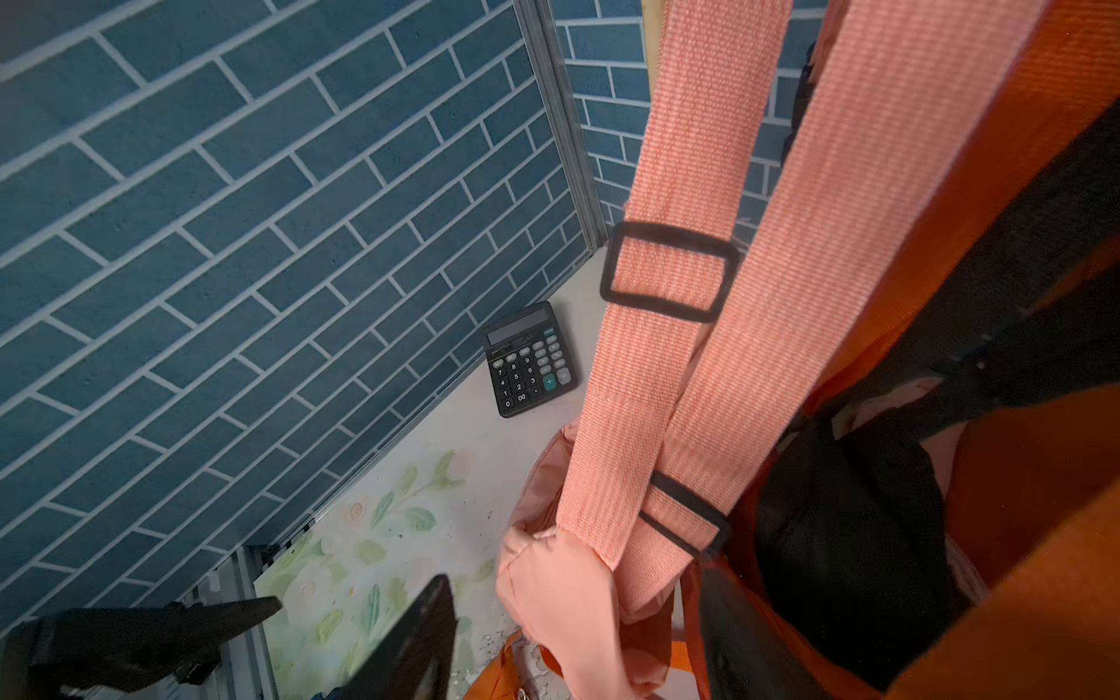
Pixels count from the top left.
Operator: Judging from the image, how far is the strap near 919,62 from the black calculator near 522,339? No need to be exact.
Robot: 51 centimeters
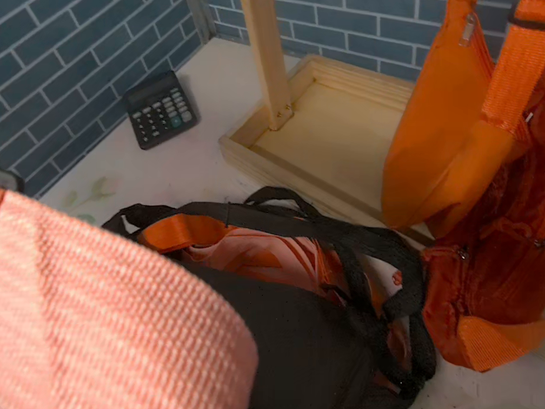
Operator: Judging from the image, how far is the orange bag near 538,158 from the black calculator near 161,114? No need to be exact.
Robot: 57 centimeters
